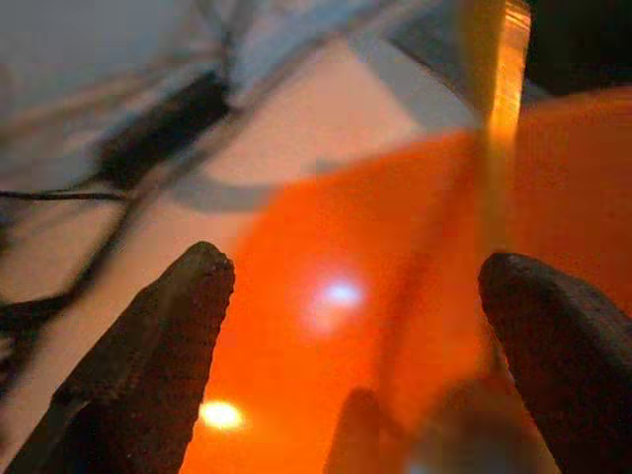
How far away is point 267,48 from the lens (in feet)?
1.282

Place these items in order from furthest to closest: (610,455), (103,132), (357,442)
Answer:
(103,132) → (357,442) → (610,455)

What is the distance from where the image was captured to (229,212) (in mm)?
285

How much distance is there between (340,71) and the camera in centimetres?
33.9

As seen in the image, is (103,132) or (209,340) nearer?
(209,340)

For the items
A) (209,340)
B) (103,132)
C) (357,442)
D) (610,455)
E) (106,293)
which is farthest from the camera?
(103,132)

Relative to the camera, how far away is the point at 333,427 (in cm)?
15.3

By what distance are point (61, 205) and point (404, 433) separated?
38.7 cm

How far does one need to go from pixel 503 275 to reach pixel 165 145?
0.344 metres

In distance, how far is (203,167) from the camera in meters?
0.335

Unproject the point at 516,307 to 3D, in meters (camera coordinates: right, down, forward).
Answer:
(0.042, 0.014, 0.085)

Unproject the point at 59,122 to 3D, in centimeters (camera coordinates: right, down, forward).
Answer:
(-24.9, -11.3, 38.1)

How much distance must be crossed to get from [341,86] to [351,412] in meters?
0.257

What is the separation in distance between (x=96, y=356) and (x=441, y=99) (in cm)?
26.2

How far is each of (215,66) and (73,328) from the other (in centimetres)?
26.2

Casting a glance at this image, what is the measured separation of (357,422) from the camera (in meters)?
0.152

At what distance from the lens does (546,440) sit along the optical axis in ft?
0.250

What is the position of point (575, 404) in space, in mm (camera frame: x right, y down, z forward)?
(43, 27, 66)

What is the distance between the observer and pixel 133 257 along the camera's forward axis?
11.74 inches

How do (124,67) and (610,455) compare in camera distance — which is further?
(124,67)

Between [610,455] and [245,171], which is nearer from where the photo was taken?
[610,455]

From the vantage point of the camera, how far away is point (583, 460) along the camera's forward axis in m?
0.068

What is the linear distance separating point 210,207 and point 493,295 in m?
0.239
